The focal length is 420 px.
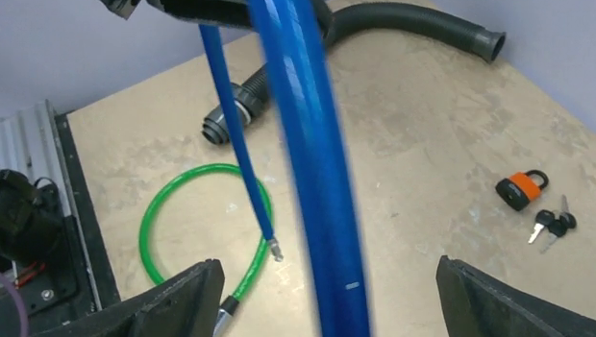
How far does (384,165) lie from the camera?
24.21 inches

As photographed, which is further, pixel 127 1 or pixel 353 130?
pixel 353 130

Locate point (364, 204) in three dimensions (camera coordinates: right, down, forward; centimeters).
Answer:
(9.5, 5.2, 58.5)

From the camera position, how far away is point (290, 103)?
0.080m

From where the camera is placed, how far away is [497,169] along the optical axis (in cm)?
58.2

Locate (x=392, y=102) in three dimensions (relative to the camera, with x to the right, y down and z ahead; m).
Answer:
(0.157, -0.109, 0.679)

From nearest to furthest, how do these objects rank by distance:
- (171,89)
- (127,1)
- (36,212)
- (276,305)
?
1. (127,1)
2. (276,305)
3. (36,212)
4. (171,89)

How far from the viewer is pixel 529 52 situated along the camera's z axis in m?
0.648

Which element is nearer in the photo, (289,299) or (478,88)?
(289,299)

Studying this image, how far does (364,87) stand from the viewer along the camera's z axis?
2.319 ft

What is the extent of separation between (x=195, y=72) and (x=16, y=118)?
0.321 meters

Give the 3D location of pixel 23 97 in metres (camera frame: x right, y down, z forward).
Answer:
(-0.477, -0.124, 0.771)

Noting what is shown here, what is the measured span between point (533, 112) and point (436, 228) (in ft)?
0.858

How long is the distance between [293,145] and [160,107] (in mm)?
720

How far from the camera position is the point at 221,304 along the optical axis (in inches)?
20.55

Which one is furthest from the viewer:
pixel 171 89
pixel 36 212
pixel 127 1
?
pixel 171 89

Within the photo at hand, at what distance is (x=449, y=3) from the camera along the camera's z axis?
77.8 cm

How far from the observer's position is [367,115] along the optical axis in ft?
2.204

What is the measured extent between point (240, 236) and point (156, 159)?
0.207 m

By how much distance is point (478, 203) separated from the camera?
55.8 centimetres

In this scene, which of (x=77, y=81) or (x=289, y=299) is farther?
(x=77, y=81)

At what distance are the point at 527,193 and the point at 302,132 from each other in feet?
1.798

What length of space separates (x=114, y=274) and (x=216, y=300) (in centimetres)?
51.6
